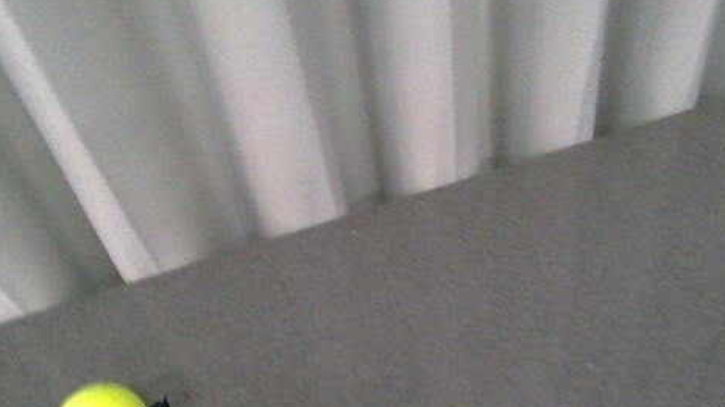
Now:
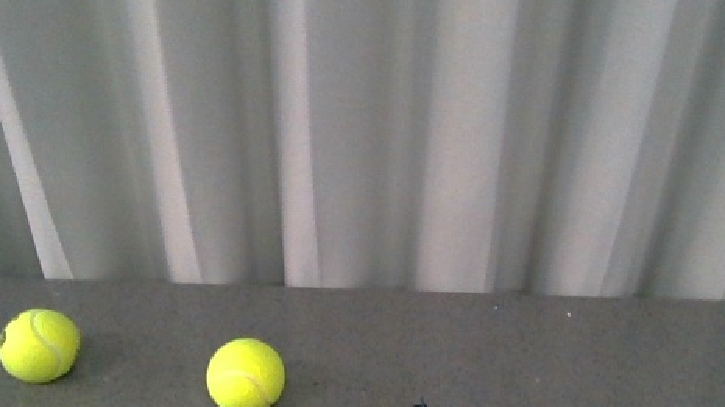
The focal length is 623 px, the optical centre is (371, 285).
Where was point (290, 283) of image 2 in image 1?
[127, 278]
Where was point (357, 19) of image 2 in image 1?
out of view
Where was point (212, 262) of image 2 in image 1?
[23, 287]
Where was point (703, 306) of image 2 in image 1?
[559, 157]
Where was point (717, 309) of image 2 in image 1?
[573, 156]
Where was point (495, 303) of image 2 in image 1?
[352, 227]
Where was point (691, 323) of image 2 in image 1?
[551, 182]
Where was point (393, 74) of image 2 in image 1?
[141, 11]
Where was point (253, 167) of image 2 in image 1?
[22, 170]
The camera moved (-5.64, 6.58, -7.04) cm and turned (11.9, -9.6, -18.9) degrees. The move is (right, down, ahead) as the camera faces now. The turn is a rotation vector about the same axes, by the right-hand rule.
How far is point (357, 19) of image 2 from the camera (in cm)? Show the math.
In image 1: out of view, so can't triangulate
Depth: about 58.2 cm
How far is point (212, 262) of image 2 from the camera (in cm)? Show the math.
In image 1: (23, 287)
Lens distortion: small
Corrected for the turn = (23, 287) rotated by (-11.9, 9.6, 18.9) degrees = (143, 321)
Parallax in x = 143 - 212 = -69 px
Pixels from centre = 143 - 371 = -228 px
Depth = (focal length * move right - pixels from centre * move ahead) / parallax = (623 * (-5.64) - (-228) * (-7.04)) / (-69) = (-3513.72 - 1605.12) / (-69) = -5118.84 / (-69) = 74.2 cm
